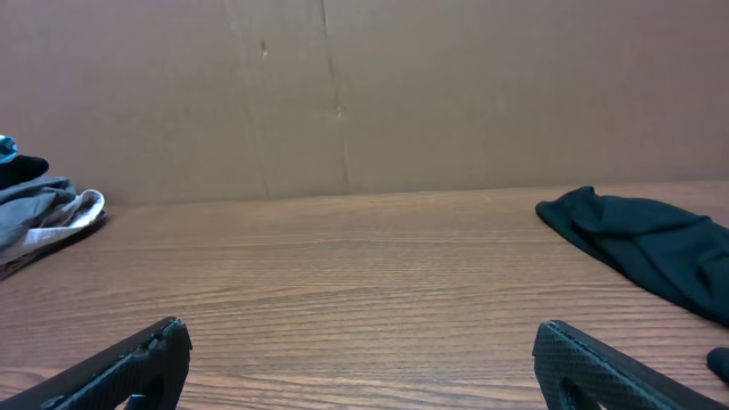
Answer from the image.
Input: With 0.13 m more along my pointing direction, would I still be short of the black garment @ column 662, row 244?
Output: Yes.
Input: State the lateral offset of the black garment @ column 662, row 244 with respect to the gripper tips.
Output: Right: 0.302 m.
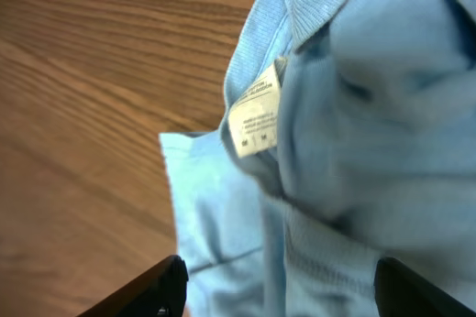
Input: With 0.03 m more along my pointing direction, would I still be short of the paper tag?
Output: Yes.
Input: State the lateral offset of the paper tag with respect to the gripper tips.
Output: Left: 0.014 m.
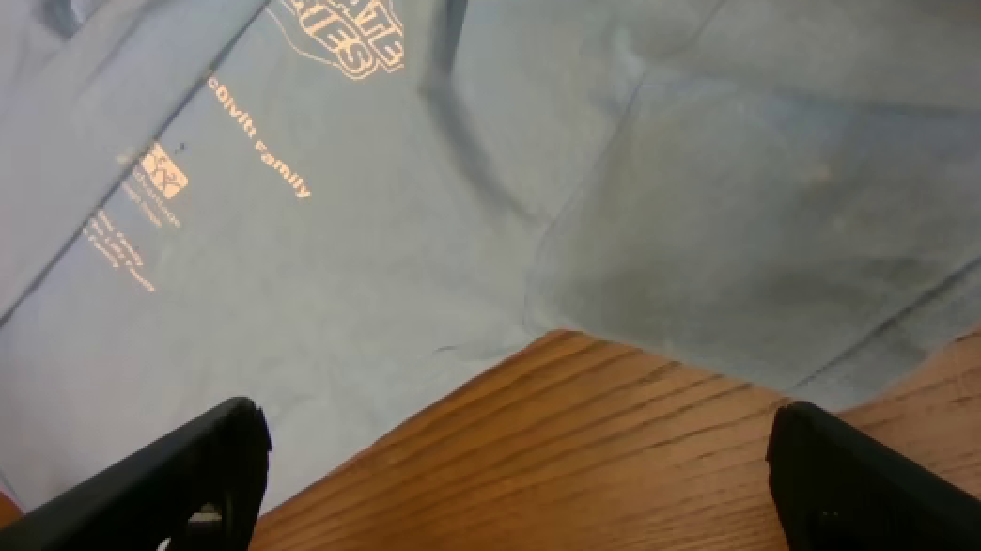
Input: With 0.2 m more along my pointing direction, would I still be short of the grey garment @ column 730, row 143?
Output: No.
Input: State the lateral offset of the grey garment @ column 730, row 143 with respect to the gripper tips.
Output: Right: 0.070 m.
